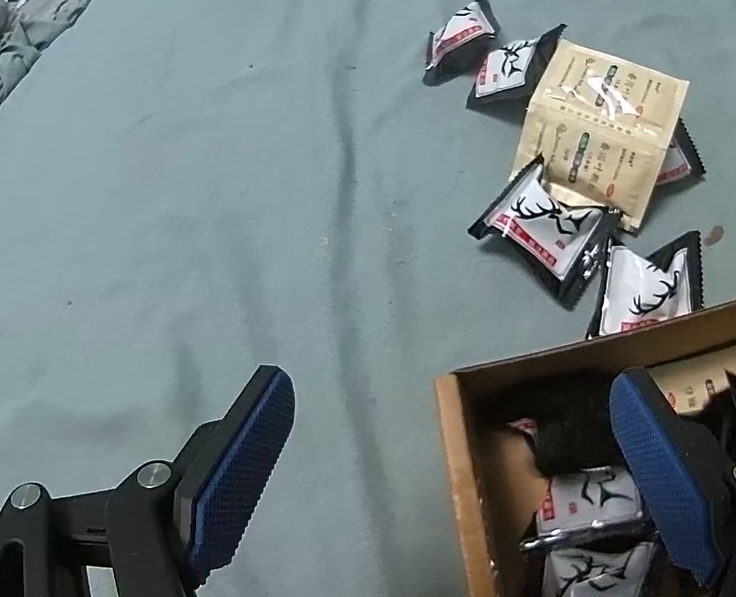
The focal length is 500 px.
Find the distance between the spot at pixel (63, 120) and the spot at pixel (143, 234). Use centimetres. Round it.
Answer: About 25 centimetres
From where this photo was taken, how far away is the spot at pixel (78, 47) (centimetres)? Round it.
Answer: About 52 centimetres
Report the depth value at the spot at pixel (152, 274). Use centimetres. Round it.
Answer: About 31 centimetres
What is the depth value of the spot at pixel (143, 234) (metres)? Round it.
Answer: About 0.32 metres
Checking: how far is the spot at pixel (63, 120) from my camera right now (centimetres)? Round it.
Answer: About 44 centimetres
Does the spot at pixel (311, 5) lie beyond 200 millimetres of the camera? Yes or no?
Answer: Yes
